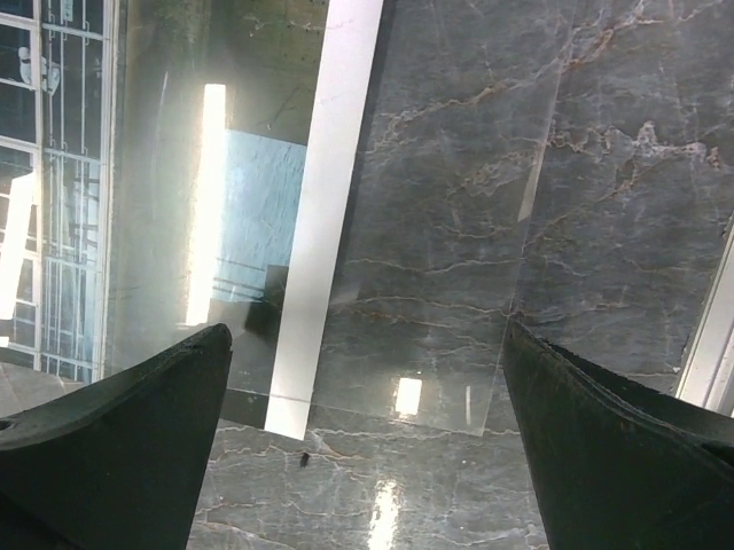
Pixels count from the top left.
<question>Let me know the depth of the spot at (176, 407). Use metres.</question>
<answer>~0.109 metres.</answer>
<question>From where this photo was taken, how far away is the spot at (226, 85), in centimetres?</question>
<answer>~14.1 centimetres.</answer>
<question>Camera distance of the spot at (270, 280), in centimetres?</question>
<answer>~15.6 centimetres.</answer>
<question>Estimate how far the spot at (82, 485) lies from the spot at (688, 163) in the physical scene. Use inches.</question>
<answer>~6.1 inches.</answer>
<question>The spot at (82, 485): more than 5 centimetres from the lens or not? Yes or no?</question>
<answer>Yes.</answer>
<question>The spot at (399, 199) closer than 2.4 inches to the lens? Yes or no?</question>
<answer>No.</answer>
